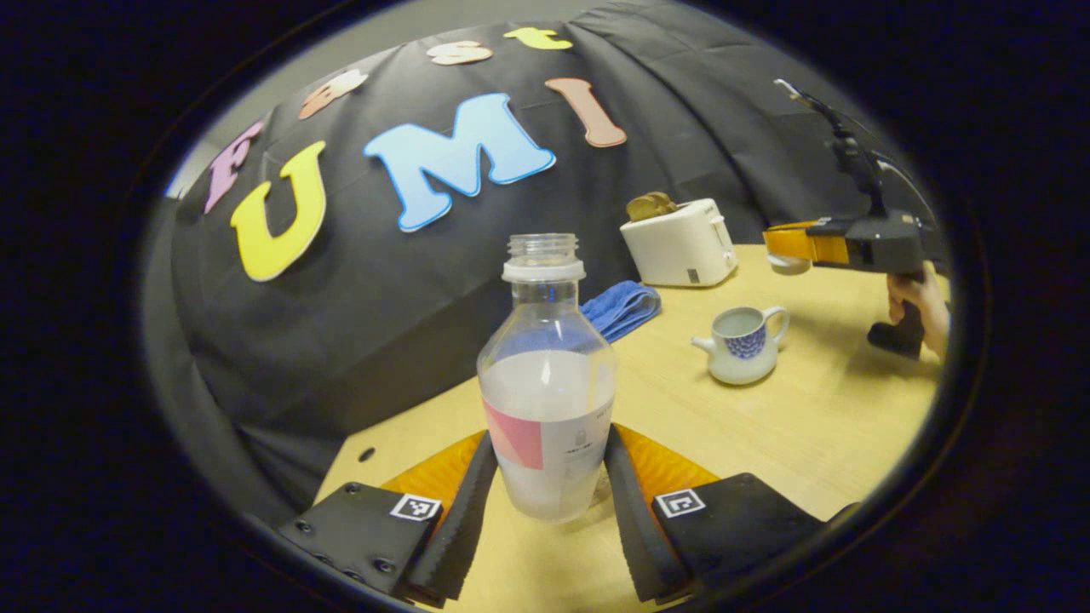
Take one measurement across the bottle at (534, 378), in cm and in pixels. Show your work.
Real size ≈ 5.3 cm
Opposite edges: (479, 378), (614, 378)
Size in pixels = 614 − 479 = 135 px
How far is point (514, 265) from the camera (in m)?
0.096
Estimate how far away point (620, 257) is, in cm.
59.4
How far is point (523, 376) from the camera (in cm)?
9.4
